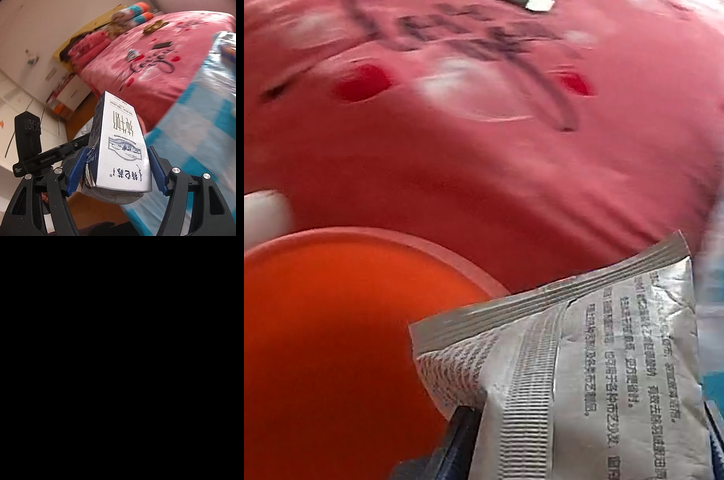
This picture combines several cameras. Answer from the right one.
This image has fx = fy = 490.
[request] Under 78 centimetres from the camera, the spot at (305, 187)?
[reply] yes
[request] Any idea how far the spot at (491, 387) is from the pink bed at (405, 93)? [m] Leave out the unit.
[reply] 0.320
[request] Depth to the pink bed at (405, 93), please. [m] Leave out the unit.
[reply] 0.377
